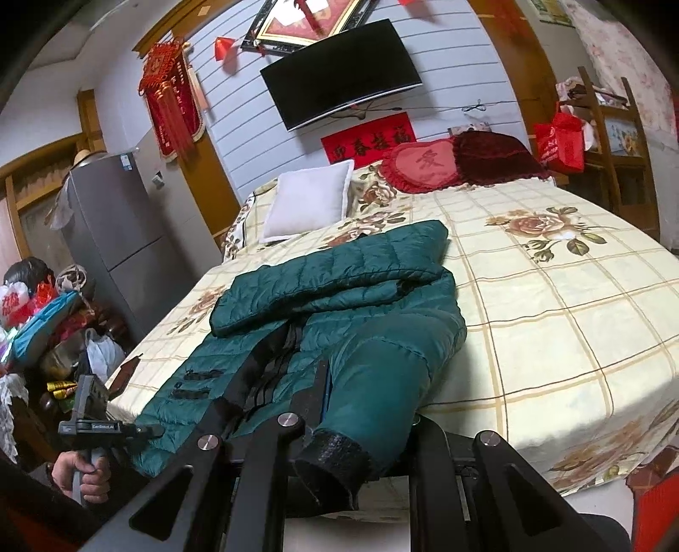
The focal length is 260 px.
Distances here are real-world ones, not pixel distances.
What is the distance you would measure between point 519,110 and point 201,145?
187.8 centimetres

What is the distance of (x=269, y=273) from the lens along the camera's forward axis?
0.42m

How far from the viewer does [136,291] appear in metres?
1.17

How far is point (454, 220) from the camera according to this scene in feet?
1.87

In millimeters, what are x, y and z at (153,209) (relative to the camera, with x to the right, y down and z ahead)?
(-1262, -608, 1343)

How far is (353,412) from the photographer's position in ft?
0.23

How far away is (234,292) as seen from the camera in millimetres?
436

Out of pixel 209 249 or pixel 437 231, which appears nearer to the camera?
pixel 437 231

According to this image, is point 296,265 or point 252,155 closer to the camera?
point 296,265

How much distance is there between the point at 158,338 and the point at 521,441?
898 mm

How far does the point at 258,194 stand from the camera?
1.32 meters

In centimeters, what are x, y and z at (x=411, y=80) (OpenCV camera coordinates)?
(32.0, -102.4, 86.2)

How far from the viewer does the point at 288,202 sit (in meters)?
1.08

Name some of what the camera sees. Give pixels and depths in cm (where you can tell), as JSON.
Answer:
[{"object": "white pillow", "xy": [310, 204], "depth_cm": 104.5}, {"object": "wooden shelf", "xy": [615, 140]}, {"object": "bed", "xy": [552, 297], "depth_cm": 24.3}, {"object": "dark red cushion", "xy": [497, 157], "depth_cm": 95.6}, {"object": "grey fridge", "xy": [123, 238], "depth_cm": 110.1}, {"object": "red heart cushion", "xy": [420, 166], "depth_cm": 108.8}]

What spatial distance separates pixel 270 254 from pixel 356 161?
2.476 ft

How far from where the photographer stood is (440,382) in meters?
0.23

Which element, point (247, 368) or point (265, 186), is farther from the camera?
point (265, 186)

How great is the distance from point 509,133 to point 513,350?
1.39 metres
